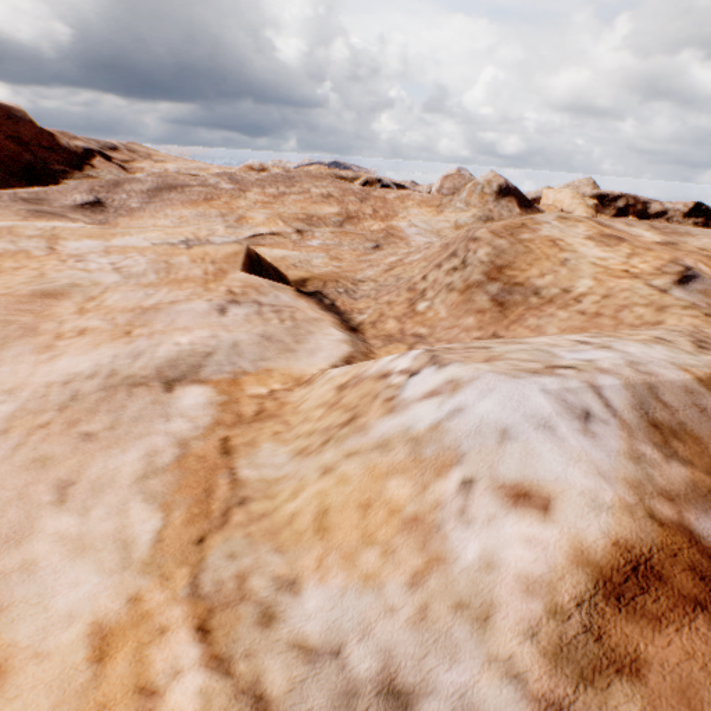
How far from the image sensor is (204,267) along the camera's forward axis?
800 cm

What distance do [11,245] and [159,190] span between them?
11454 mm

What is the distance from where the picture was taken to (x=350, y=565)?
256 centimetres

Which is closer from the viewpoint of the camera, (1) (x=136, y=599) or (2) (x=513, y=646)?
(2) (x=513, y=646)

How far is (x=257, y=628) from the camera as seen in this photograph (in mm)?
2457

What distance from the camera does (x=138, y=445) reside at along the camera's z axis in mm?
3708

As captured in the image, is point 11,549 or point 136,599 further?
point 11,549

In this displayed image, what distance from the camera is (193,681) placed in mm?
2282

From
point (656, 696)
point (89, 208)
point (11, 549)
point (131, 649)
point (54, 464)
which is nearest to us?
point (656, 696)

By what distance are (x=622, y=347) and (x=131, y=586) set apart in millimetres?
3974

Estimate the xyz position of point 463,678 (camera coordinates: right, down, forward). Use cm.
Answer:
(51, 152, 204)

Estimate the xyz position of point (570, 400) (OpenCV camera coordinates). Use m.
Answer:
(1.38, 0.29, 2.74)

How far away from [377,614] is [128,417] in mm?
2842

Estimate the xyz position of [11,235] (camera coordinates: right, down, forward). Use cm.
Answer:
(-639, -225, 889)

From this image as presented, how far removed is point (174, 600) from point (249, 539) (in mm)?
494

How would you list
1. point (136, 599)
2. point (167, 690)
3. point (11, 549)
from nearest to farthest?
point (167, 690), point (136, 599), point (11, 549)

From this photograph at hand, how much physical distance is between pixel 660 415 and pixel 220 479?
312 centimetres

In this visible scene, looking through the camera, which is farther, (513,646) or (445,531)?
(445,531)

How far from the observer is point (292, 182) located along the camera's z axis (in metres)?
24.3

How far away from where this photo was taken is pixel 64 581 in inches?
110

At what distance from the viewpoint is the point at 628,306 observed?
17.2 feet

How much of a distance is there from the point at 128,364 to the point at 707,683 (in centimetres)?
515

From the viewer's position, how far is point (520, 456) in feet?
8.26
